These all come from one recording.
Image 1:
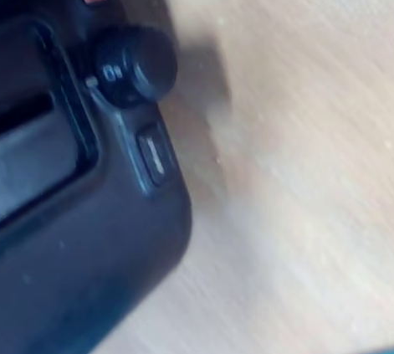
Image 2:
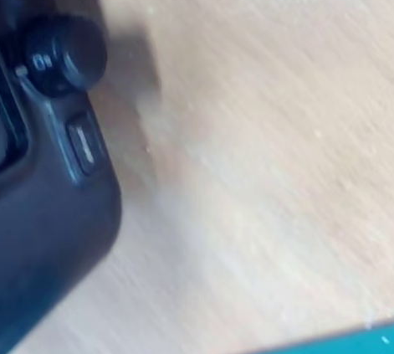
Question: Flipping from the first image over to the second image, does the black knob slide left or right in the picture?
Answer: left

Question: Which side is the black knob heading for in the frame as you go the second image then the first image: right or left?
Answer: right

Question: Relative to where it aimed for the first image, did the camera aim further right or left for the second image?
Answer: right

